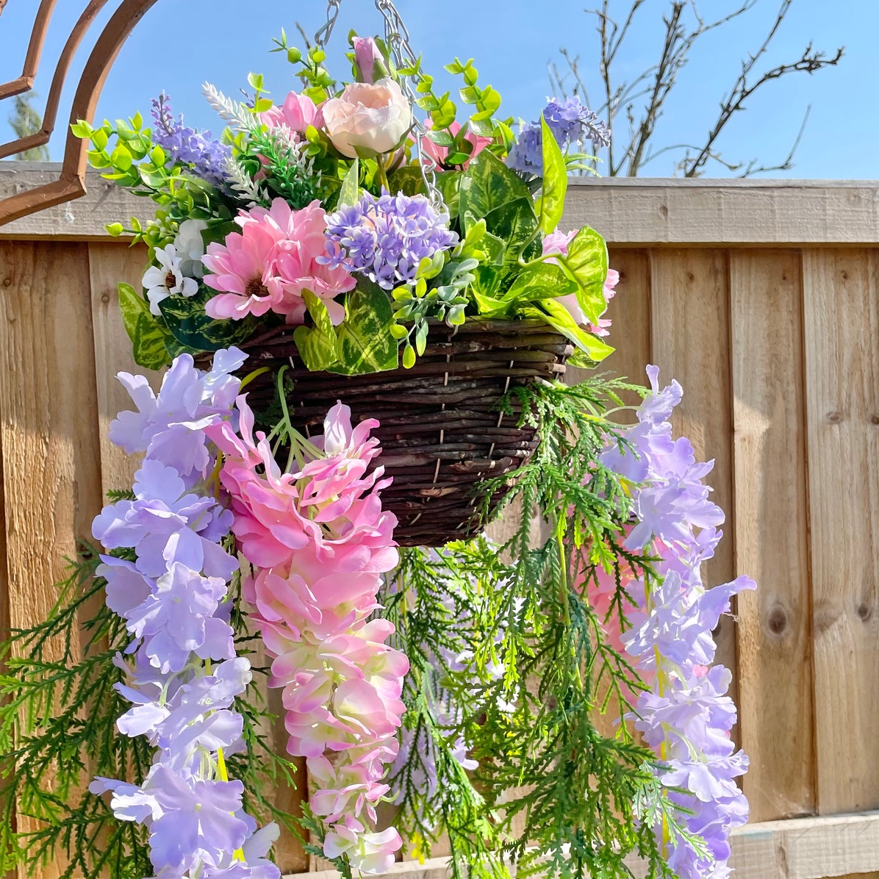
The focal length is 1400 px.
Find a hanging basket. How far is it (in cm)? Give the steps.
Pixel: (428, 417)
Edges: (250, 400), (537, 432)
Size in pixels = √((537 - 250)² + (432 - 400)²) = 289 px
Real size ≈ 25.0 cm
Depth = focal length × real size / size in pixels = 1400 × 25.0 / 289 = 121.1 cm
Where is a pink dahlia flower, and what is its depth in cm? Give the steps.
Pixel: (273, 265)
Edges: (203, 278), (340, 265)
Size in pixels = √((340 - 203)² + (278 - 265)²) = 138 px
Real size ≈ 11.3 cm
Depth = focal length × real size / size in pixels = 1400 × 11.3 / 138 = 114.6 cm
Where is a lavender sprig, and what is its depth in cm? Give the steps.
Pixel: (189, 143)
Edges: (151, 109), (228, 181)
Size in pixels = √((228 - 151)² + (181 - 109)²) = 105 px
Real size ≈ 9.1 cm
Depth = focal length × real size / size in pixels = 1400 × 9.1 / 105 = 121.3 cm
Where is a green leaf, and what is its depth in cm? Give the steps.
Pixel: (552, 181)
Edges: (544, 118), (552, 231)
Size in pixels = √((552 - 544)² + (231 - 118)²) = 113 px
Real size ≈ 9.7 cm
Depth = focal length × real size / size in pixels = 1400 × 9.7 / 113 = 120.2 cm
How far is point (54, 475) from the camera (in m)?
1.76
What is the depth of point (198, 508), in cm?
111.9
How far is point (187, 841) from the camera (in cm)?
106.9
